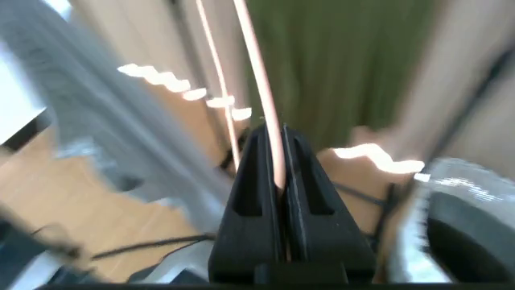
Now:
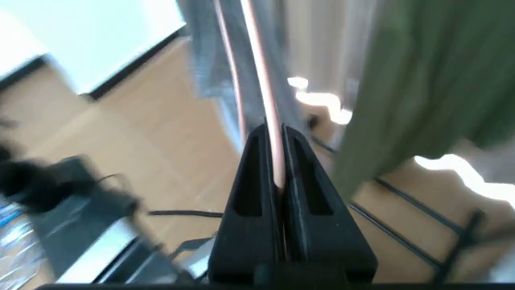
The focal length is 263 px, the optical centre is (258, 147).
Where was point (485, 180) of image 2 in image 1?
[393, 160]
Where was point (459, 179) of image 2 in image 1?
[374, 160]
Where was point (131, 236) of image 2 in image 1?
[57, 266]
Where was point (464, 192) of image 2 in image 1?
[379, 170]
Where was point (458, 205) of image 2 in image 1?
[376, 182]
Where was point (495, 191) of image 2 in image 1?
[403, 167]
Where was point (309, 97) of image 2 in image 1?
[238, 112]
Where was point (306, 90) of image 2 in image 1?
[234, 106]
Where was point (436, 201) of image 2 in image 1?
[359, 183]
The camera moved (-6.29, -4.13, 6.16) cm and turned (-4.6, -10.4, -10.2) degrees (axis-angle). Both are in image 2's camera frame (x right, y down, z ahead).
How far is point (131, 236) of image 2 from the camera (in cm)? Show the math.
Same point in image 1: (57, 266)
Lens distortion: small
With the camera's turn undone = (57, 266) rotated by (4.6, 10.4, 10.2) degrees = (115, 202)
Disparity in y = 202 − 236 = -34 px
Pixels from centre = 202 − 147 = 55 px
Depth = (focal length × move down − pixels from centre × move ahead) ÷ disparity = (263 × (-4.13) − 55 × 6.16) ÷ (-34) = (-1086.19 − 338.8) ÷ (-34) = -1424.99 ÷ (-34) = 41.9 cm
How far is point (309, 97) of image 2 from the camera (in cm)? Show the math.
Same point in image 1: (238, 112)
Lens distortion: small
With the camera's turn undone = (238, 112) rotated by (4.6, 10.4, 10.2) degrees = (294, 91)
Disparity in x = 294 − 309 = -15 px
Pixels from centre = 294 − 258 = 36 px
Depth = (focal length × move right − pixels from centre × move ahead) ÷ disparity = (263 × (-6.29) − 36 × 6.16) ÷ (-15) = (-1654.27 − 221.76) ÷ (-15) = -1876.03 ÷ (-15) = 125.1 cm
